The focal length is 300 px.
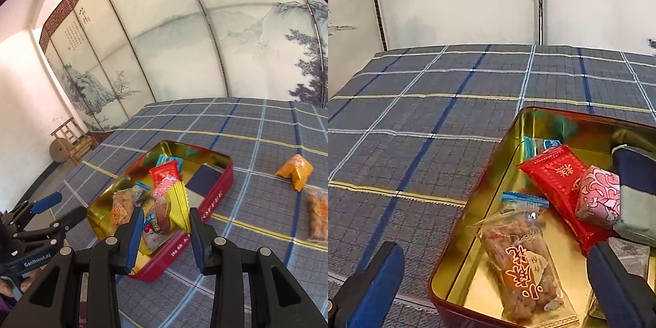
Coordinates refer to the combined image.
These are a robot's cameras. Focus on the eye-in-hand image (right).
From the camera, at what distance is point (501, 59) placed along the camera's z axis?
59.2 cm

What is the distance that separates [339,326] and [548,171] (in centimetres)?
23.7

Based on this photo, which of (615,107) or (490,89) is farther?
(490,89)

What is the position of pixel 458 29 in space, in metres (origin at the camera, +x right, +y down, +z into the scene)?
(-0.099, -0.399, 0.807)

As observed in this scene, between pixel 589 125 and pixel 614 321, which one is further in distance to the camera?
pixel 589 125

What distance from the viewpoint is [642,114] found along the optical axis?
402mm

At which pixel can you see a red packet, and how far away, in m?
(556,173), 0.278 m

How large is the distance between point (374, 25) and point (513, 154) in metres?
0.797

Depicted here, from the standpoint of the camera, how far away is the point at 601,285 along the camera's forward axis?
0.300ft

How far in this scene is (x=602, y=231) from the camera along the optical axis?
0.770ft

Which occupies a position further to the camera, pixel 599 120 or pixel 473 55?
pixel 473 55

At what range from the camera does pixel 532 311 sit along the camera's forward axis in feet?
0.619

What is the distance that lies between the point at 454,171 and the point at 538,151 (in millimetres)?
95

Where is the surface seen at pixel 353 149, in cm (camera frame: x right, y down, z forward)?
(-19.0, -2.0, 37.4)

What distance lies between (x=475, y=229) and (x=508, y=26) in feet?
2.329

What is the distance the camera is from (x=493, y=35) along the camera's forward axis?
80.4 cm

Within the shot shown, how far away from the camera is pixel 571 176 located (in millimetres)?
277

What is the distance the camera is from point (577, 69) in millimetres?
535
